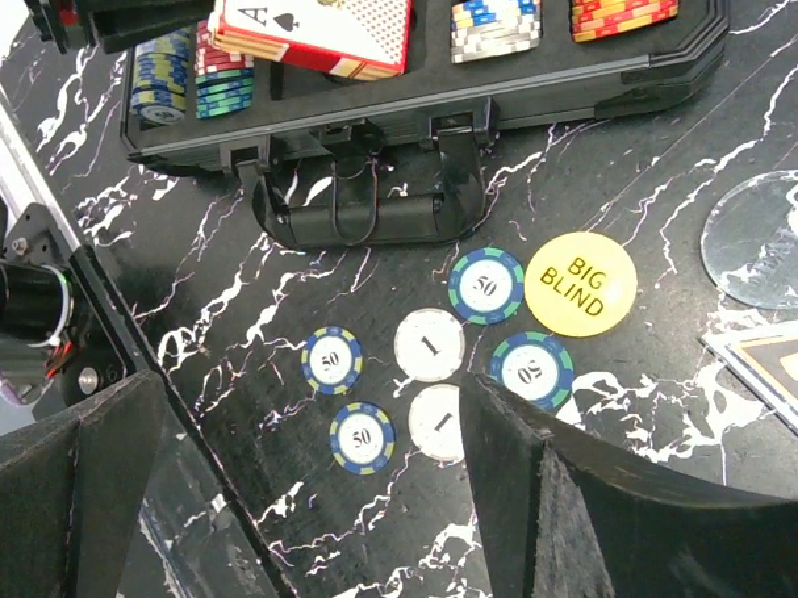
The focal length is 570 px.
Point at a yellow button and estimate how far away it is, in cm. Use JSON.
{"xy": [581, 275], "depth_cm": 27.0}
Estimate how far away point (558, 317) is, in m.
0.274
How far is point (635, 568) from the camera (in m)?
0.062
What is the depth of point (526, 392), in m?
0.280
